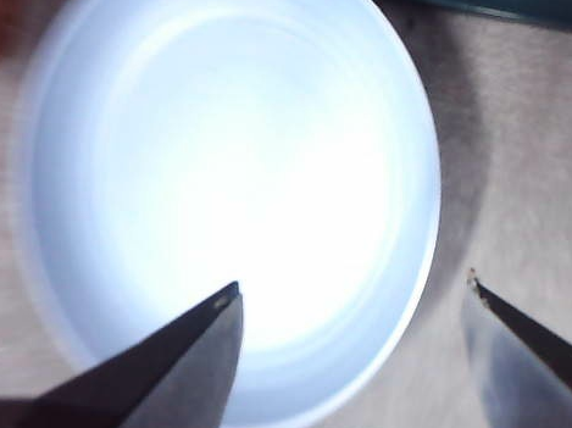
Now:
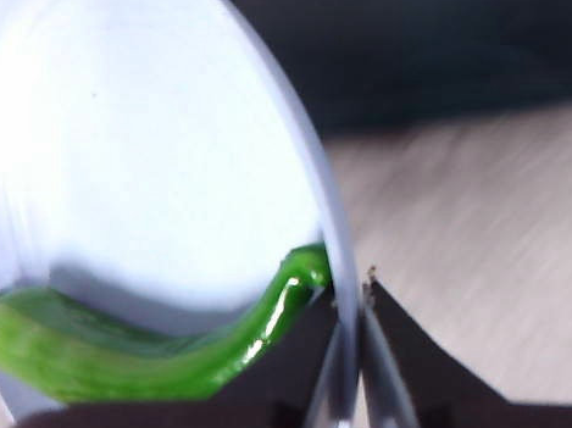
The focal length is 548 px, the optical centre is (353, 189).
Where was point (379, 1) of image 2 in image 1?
out of view
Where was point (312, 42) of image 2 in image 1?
out of view
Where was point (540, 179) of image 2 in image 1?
[481, 89]
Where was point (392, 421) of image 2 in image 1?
on the gripper
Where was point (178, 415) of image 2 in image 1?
on the gripper
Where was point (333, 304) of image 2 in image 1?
on the gripper
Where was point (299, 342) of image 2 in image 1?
on the gripper
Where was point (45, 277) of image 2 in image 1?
out of view
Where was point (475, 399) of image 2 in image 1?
on the gripper
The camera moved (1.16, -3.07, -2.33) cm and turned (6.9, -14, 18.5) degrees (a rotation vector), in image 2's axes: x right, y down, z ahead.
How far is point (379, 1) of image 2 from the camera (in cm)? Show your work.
Match in image 1: out of view, so can't triangulate
Depth ≈ 24.5 cm
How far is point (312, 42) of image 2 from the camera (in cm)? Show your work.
Match in image 1: out of view, so can't triangulate
Depth ≈ 26.7 cm
